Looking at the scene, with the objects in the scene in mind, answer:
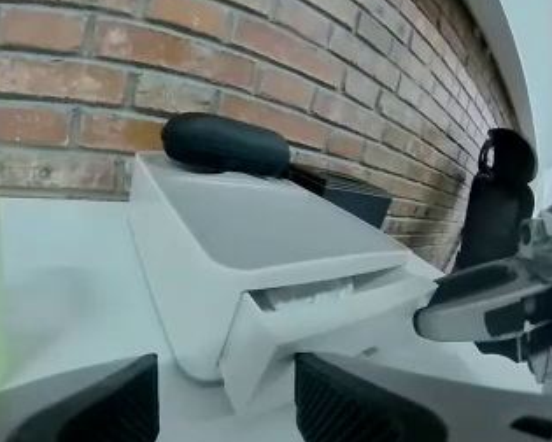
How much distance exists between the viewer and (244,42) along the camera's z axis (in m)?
0.34

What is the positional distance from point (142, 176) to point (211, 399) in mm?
198

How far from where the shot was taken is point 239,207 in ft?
0.53

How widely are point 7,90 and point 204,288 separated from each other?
33.8 cm

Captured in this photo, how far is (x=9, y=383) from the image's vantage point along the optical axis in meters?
0.08

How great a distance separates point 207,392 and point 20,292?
0.16 m

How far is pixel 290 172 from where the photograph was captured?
437mm

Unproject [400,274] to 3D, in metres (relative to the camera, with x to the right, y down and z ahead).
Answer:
(0.089, 0.037, 0.183)

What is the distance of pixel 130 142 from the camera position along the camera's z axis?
1.019 feet

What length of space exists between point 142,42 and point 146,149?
0.464 feet

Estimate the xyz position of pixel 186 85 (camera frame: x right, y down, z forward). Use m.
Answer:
(-0.116, -0.187, 0.323)

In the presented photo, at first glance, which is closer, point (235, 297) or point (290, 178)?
point (235, 297)

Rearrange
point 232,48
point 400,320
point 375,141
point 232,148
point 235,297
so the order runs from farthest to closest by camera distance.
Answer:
point 375,141
point 232,48
point 232,148
point 400,320
point 235,297

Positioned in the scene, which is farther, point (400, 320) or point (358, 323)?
point (400, 320)

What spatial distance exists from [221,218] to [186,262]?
0.103ft

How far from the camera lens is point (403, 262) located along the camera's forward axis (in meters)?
0.20

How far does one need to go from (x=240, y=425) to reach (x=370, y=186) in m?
0.44

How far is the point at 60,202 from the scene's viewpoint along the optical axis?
0.27 metres

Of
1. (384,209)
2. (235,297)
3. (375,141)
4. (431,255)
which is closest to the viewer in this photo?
(235,297)

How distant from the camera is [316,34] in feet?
1.32

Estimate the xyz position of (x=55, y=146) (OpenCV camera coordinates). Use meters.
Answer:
(-0.271, -0.098, 0.253)

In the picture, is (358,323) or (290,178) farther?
(290,178)

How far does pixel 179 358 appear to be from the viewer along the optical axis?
14.2cm
